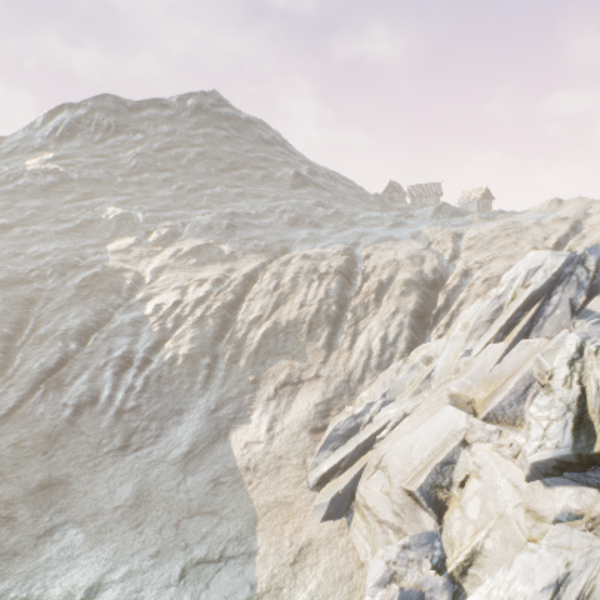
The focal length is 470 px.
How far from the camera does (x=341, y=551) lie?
60.5 ft

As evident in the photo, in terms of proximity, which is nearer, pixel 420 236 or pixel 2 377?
pixel 2 377

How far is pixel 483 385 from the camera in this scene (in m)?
19.9

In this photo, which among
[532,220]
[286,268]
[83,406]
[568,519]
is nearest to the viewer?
[568,519]

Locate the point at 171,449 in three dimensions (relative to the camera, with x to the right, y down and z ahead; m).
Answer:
(-7.56, 8.93, 27.45)

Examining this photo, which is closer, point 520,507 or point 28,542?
point 520,507

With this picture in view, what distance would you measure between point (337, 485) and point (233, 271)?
30.7 m

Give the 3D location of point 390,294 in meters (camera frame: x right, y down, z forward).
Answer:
(7.15, -0.27, 37.16)

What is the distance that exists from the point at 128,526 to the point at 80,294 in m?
27.6

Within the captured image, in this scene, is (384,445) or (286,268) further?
(286,268)

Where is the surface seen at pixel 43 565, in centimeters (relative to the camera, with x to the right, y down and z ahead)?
(-1149, 1197, 2051)

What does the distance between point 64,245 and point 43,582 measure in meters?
44.2

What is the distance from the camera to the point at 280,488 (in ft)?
76.0

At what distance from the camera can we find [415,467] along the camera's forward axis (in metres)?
18.9

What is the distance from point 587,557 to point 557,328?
33.1ft

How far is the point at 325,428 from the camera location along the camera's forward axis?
26.7 metres

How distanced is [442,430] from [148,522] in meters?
14.9

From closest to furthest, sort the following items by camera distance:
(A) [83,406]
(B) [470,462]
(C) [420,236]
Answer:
(B) [470,462] → (A) [83,406] → (C) [420,236]

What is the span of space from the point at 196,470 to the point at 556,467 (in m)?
18.6

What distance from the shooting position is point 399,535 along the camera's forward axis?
56.1ft

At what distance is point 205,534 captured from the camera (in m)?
21.2

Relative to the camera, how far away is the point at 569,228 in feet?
139

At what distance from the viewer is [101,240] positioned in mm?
60510
